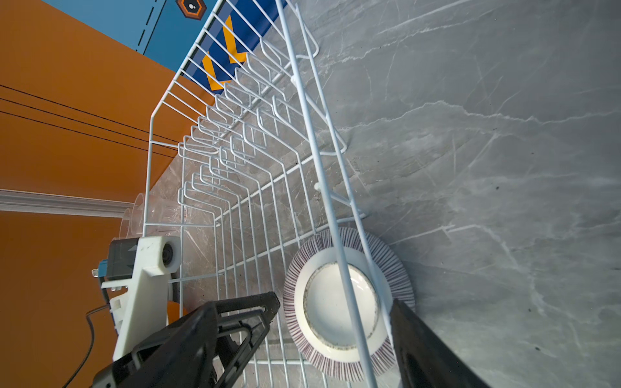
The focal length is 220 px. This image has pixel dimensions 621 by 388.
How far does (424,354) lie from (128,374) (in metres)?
0.181

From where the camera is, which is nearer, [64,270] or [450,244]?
[450,244]

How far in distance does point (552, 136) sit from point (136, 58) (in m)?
0.607

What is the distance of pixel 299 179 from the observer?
0.964 feet

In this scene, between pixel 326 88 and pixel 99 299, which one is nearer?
pixel 326 88

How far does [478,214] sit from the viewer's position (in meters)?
0.166

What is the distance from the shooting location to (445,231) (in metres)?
0.178

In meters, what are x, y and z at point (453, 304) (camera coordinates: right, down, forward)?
(0.115, 0.084, 0.167)

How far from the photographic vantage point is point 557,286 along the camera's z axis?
0.136 meters

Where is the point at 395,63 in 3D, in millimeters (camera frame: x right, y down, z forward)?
(98, -124, 231)

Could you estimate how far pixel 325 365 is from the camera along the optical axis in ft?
0.498

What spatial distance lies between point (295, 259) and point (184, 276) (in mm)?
391

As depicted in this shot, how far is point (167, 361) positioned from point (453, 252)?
192 mm

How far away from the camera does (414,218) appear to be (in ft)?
0.639

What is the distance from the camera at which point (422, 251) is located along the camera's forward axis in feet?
0.610

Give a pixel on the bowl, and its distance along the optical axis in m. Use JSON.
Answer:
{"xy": [339, 302], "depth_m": 0.142}

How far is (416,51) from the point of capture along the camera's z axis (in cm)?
21.8

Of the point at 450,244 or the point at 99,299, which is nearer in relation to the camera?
the point at 450,244

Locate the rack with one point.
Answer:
(315,144)
